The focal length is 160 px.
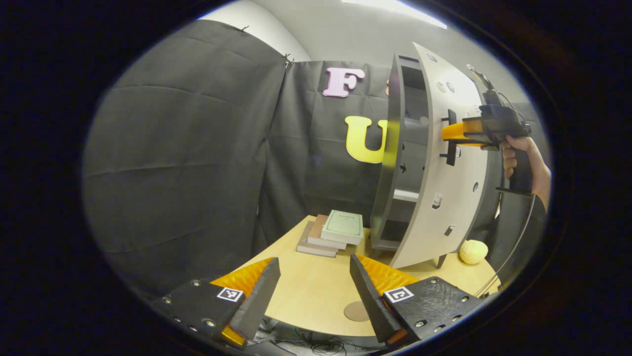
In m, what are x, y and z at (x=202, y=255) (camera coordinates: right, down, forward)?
(-0.671, 0.512, 0.661)

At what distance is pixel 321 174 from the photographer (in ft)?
3.386

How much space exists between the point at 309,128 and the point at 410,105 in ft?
2.269

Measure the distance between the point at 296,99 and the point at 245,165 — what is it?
67.2 centimetres

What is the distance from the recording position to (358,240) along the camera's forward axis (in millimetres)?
598

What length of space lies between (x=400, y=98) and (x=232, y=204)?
3.435 ft

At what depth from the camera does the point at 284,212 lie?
110.3 cm

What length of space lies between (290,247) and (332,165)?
0.621 meters

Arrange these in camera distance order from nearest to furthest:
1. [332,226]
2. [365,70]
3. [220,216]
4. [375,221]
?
[375,221] < [332,226] < [220,216] < [365,70]

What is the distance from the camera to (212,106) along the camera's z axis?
618mm

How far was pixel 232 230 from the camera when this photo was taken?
880mm

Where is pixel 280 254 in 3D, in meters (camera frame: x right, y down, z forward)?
(-0.140, 0.354, 0.583)

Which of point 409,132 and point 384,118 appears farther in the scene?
point 384,118

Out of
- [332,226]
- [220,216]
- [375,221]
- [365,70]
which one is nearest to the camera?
[375,221]

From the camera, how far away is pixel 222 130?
0.731m

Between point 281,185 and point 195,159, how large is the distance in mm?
618

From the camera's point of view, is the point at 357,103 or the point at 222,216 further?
the point at 357,103

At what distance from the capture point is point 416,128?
665mm

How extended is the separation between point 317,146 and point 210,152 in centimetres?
67.0

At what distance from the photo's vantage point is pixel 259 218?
1.146 meters

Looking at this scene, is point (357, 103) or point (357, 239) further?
point (357, 103)

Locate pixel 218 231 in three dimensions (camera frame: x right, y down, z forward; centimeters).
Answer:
(-58.0, 35.4, 78.7)

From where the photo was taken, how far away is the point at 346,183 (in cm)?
99.1
